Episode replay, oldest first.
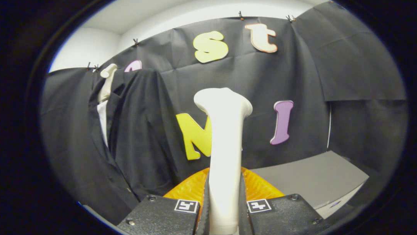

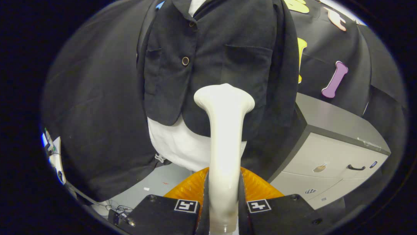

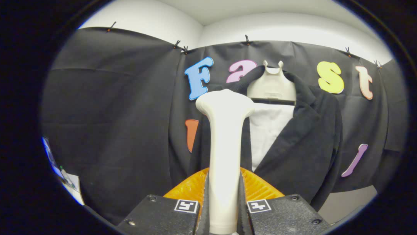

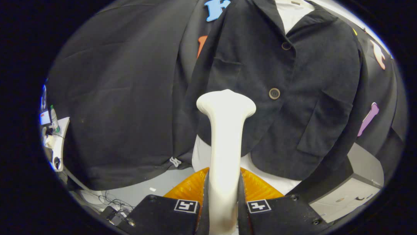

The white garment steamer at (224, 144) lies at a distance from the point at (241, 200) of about 6.9 cm.
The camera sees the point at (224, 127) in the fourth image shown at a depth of 13.6 cm.
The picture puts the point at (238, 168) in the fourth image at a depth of 11.3 cm.
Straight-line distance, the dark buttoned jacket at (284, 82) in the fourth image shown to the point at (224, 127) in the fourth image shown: 17.4 cm.
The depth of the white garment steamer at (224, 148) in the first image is 12.3 cm.
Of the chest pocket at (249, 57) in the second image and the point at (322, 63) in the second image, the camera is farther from the point at (322, 63) in the second image.
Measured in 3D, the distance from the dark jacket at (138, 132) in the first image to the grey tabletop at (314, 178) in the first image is 55.5 cm.
